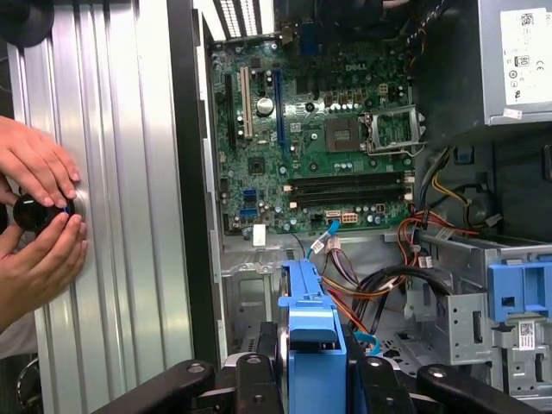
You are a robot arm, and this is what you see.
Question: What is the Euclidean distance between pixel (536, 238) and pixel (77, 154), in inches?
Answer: Approx. 22.3 inches.

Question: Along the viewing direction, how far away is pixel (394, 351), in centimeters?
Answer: Approx. 40.8 centimeters.

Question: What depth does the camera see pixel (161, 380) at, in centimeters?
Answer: Approx. 9.8 centimeters.

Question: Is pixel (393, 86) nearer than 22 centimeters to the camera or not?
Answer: Nope.

